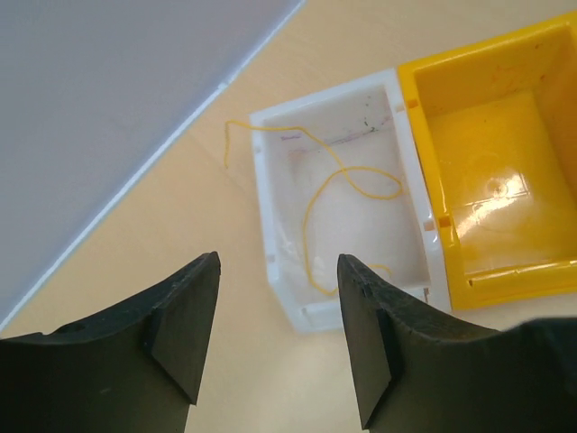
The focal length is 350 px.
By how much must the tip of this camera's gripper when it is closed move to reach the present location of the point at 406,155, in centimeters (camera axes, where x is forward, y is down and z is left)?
(9.6, -6.2, -8.6)

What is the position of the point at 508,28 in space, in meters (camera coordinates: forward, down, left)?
(0.319, -0.176, -0.199)

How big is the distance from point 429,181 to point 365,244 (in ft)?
0.32

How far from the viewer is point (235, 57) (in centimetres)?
40.1

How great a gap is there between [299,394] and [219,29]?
0.37 meters

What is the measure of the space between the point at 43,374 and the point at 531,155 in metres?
0.34

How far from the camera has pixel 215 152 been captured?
39.2cm

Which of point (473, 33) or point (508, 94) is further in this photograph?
point (473, 33)

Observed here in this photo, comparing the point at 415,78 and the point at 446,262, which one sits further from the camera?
the point at 415,78

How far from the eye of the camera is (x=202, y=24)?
349 millimetres

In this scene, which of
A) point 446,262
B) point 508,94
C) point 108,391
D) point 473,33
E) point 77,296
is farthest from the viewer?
point 77,296

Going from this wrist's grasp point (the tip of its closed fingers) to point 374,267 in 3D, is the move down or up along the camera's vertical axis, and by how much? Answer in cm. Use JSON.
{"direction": "down", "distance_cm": 2.4}

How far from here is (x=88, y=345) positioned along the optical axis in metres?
0.06

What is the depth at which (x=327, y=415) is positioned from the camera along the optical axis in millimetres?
298

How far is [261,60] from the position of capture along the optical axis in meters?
0.40

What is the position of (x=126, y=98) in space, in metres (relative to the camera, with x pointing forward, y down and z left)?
(0.351, -0.123, 0.165)

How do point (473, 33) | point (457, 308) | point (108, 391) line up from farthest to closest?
1. point (473, 33)
2. point (457, 308)
3. point (108, 391)

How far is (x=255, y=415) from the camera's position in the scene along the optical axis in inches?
12.49

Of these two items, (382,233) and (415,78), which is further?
(382,233)

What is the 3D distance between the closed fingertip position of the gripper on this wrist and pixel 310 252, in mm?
183

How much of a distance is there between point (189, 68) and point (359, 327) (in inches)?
14.03

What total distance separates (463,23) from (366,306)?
1.152ft

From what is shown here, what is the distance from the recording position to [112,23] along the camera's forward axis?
0.29 meters

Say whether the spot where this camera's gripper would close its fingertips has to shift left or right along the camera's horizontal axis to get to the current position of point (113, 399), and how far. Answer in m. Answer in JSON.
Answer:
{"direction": "left", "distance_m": 0.027}

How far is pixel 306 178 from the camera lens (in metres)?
0.35

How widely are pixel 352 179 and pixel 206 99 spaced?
0.673 ft

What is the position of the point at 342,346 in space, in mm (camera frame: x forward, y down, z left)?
(306, 109, -44)
